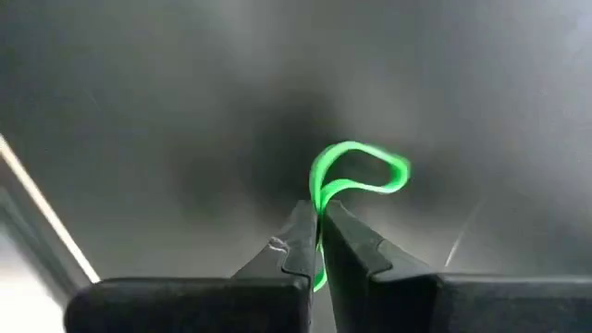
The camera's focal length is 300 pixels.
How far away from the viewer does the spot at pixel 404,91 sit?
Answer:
Around 11.5 cm.
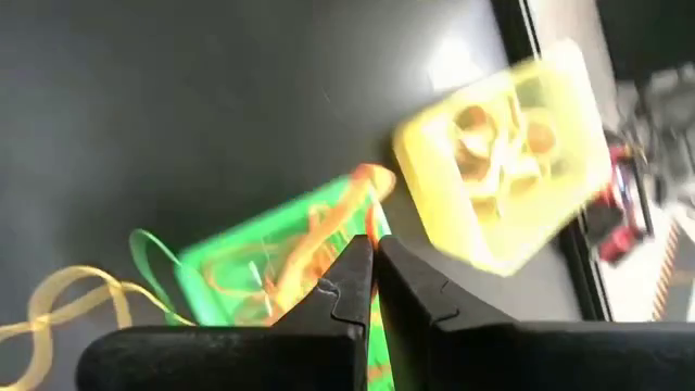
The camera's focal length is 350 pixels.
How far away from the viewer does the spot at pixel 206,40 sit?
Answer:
Around 22.2 cm.
